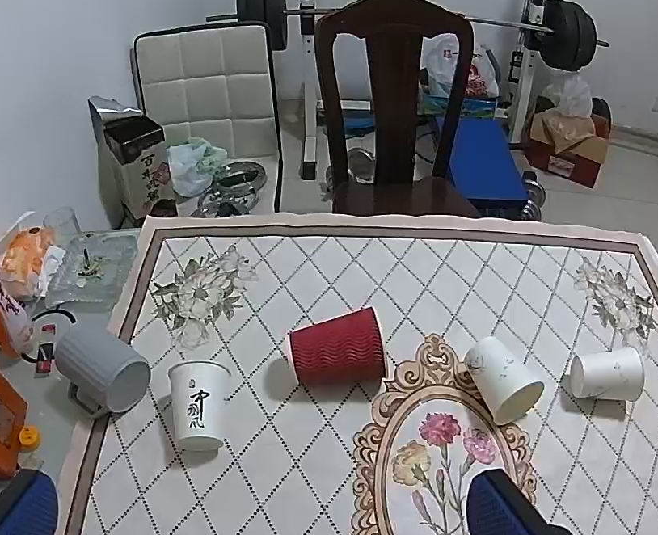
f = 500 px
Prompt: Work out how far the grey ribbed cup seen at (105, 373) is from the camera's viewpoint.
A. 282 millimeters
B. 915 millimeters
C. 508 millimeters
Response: C.

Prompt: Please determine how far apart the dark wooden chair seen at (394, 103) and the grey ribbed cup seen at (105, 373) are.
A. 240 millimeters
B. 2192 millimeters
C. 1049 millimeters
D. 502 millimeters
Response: C.

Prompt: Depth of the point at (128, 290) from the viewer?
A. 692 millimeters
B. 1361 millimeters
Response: A.

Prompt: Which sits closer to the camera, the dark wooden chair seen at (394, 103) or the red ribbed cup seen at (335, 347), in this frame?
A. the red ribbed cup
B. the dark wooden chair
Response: A.

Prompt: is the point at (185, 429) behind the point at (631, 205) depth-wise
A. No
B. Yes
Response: A.

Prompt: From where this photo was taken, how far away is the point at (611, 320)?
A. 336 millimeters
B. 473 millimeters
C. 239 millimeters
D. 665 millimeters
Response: D.

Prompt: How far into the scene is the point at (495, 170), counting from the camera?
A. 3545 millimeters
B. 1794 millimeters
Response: B.

